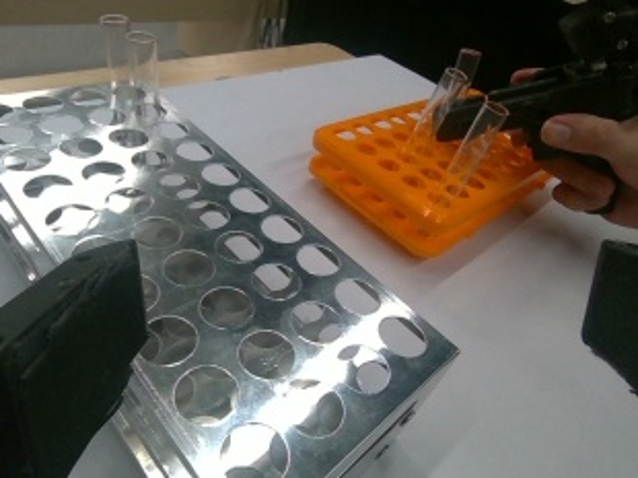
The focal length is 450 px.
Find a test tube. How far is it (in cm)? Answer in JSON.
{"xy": [490, 118], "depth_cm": 25.3}
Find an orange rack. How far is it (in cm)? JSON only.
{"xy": [392, 182], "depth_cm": 29.9}
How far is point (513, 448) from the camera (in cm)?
22.6
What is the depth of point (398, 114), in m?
0.384
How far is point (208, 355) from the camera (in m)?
0.143
